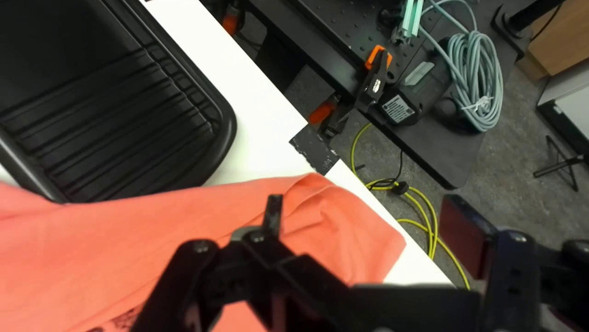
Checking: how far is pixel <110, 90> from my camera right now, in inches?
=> 11.2 inches
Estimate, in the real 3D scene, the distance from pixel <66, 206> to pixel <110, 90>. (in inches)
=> 4.6 inches
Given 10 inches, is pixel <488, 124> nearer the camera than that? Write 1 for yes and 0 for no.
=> 0
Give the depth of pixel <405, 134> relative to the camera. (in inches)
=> 17.1 inches
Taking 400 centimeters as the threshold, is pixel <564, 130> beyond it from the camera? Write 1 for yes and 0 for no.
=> 0
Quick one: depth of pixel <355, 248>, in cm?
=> 32.3 centimeters
